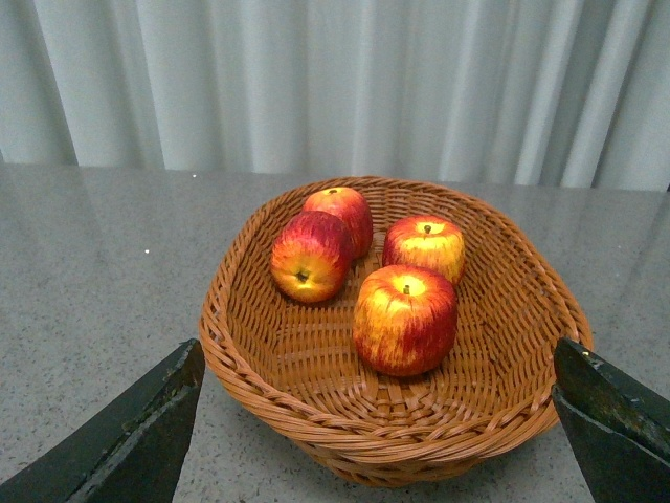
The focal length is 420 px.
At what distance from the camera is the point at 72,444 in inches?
2.59

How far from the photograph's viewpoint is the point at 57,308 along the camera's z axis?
1.188 ft

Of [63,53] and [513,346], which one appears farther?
[63,53]

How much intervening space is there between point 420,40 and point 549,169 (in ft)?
0.954

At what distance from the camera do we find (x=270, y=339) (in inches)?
12.03

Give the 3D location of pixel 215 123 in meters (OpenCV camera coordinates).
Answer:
(-0.198, -0.222, 0.689)

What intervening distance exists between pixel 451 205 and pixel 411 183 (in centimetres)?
5.1

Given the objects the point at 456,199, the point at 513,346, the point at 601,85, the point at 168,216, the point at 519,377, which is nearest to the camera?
the point at 519,377

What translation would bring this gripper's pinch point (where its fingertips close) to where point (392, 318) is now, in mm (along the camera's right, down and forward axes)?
(25, 14, 146)

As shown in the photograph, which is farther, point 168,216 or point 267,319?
point 168,216

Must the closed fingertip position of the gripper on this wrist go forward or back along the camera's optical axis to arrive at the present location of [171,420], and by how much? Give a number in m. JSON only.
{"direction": "back", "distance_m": 0.020}

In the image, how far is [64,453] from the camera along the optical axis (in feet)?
0.211

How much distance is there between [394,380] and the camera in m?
0.278

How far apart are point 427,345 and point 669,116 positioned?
598 mm

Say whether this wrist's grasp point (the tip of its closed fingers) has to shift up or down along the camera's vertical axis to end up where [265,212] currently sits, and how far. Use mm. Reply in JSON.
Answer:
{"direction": "up", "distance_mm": 63}

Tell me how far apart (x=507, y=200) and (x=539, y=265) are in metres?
0.324

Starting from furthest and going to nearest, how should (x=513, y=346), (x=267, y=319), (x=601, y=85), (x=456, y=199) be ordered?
(x=601, y=85) → (x=456, y=199) → (x=267, y=319) → (x=513, y=346)

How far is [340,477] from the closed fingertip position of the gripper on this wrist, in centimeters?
16.0

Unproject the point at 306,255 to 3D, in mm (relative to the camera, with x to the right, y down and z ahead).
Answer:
(-22, -2, 319)

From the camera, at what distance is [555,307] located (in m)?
0.270

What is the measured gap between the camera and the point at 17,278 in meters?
0.403

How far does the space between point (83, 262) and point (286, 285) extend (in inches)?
9.53

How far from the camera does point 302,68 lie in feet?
2.083

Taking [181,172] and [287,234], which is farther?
[181,172]

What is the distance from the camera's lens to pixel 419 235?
1.085 feet

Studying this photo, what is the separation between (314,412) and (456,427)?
0.205ft

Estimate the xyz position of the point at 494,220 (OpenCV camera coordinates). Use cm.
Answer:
(14.6, -3.4, 38.1)
